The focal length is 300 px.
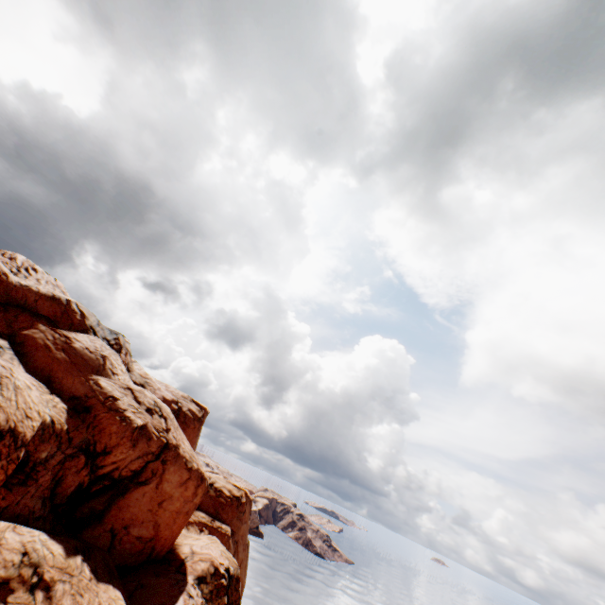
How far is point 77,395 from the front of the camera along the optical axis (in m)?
24.4

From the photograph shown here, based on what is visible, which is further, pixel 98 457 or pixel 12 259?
pixel 12 259

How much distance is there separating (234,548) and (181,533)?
17.3m

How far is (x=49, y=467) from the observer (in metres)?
20.2

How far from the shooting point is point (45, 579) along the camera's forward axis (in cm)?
1529

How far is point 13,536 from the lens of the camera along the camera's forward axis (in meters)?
15.6

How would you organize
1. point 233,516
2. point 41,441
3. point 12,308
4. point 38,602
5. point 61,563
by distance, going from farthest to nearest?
1. point 233,516
2. point 12,308
3. point 41,441
4. point 61,563
5. point 38,602

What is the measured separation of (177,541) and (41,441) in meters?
20.6

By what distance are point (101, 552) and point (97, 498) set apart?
16.4 ft

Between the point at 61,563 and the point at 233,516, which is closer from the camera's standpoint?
the point at 61,563

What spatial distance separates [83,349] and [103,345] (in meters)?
2.83

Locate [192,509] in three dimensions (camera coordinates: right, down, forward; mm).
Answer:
(-11229, 21060, 30844)

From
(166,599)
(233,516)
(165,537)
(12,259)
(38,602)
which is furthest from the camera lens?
(233,516)

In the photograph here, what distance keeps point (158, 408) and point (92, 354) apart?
8.21m

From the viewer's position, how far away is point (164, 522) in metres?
28.0

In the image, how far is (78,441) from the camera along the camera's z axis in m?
22.7

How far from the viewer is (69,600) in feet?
51.4

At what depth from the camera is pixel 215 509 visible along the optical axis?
1779 inches

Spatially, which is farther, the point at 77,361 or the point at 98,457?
the point at 77,361

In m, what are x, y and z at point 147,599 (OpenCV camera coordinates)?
(-11.94, 22.97, 23.38)

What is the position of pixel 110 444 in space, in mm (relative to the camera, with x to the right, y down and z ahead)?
(-15262, 11288, 24000)

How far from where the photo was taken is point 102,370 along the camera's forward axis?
27875 mm

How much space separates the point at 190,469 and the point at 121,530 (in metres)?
6.98
